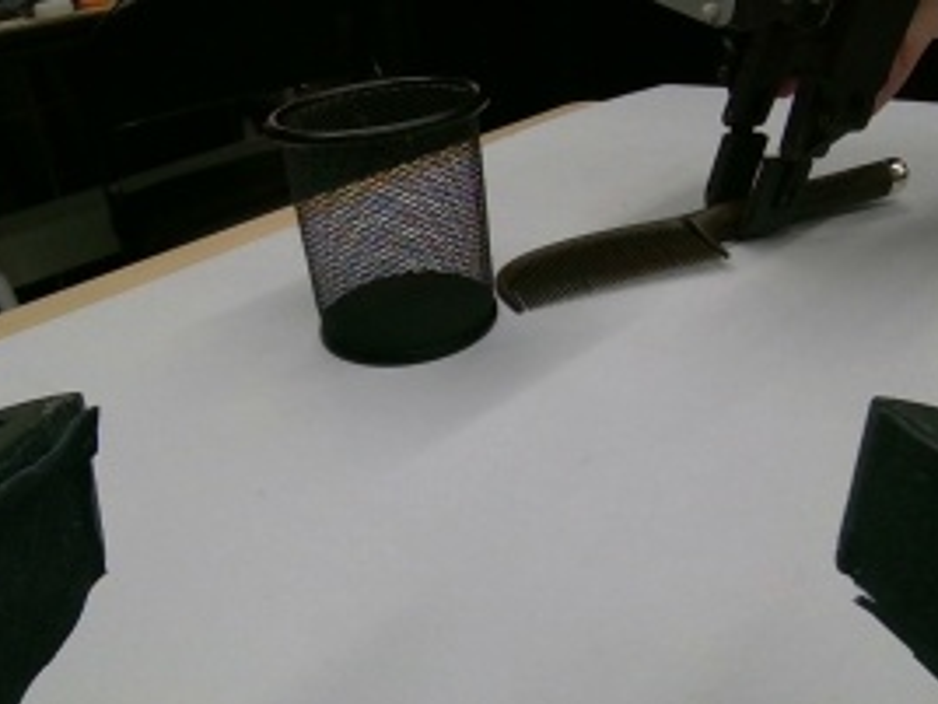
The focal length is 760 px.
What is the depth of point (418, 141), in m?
0.283
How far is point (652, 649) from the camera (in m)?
0.192
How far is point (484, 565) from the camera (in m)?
0.224
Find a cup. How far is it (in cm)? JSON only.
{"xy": [383, 159], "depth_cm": 28.3}
